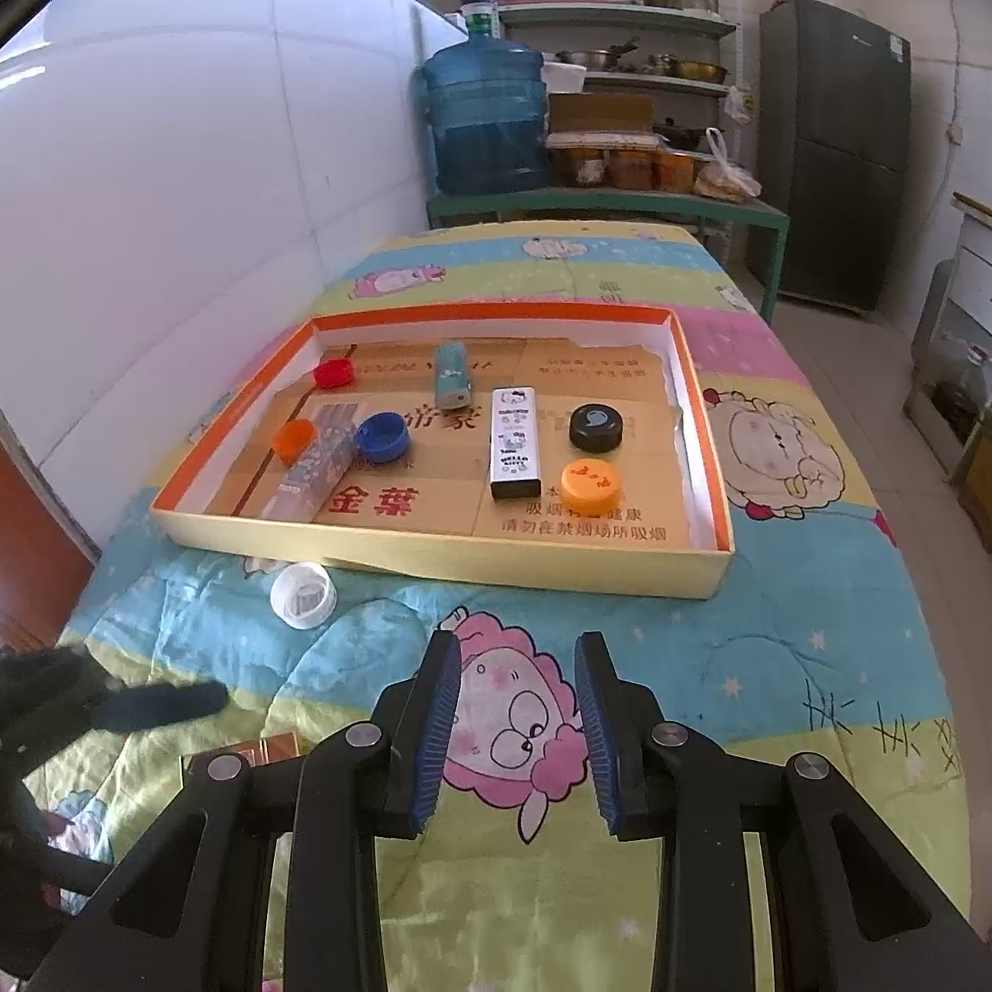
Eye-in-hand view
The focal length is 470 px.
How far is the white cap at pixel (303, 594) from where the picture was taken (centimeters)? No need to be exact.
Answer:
20 cm from the camera.
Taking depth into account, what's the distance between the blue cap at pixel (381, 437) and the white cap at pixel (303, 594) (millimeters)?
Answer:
Estimated: 107 mm.
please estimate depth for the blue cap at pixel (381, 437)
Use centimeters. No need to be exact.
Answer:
It's 26 cm away.
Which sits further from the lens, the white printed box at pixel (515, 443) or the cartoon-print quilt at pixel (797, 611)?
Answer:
The white printed box, by depth.
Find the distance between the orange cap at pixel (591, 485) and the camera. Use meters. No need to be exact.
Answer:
It's 0.22 m away.
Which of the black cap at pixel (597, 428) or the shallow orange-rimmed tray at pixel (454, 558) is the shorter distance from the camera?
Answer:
That would be the shallow orange-rimmed tray.
